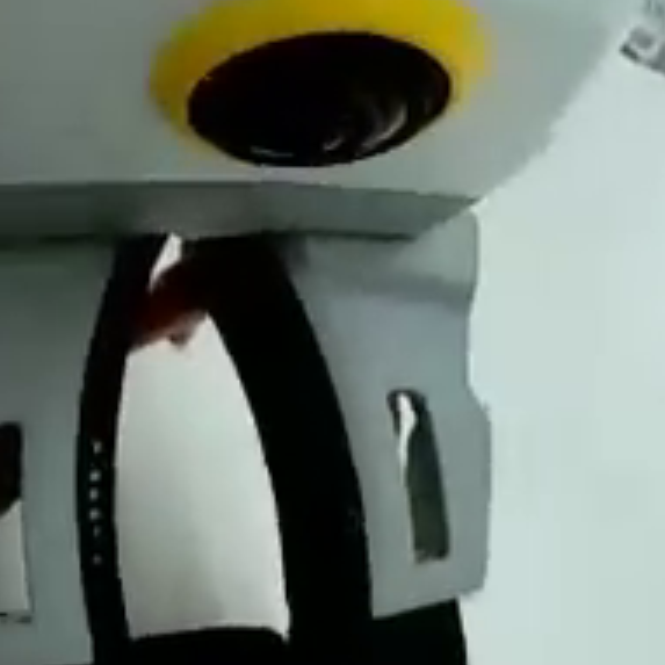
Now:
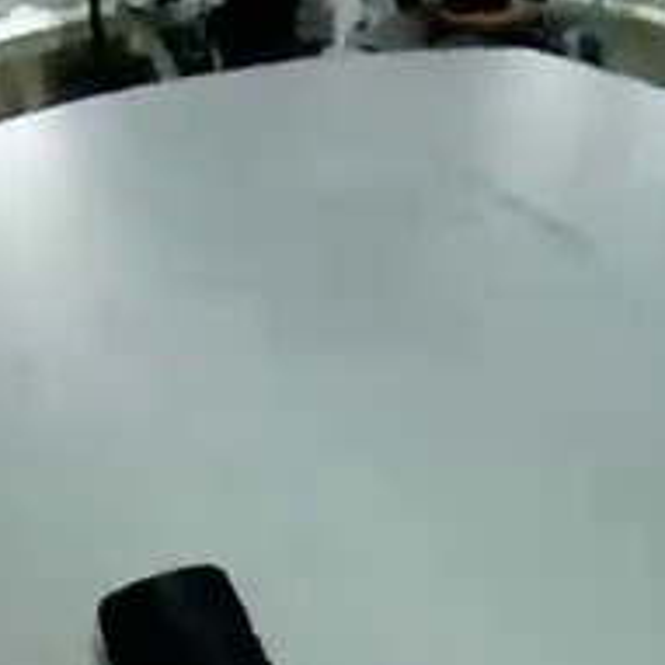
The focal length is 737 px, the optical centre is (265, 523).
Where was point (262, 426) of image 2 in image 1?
out of view
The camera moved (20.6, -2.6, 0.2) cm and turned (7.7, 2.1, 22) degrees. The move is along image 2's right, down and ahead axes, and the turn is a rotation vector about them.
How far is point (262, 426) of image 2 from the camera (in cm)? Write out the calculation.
Same point in image 1: out of view, so can't triangulate
Estimated depth ≈ 25.8 cm
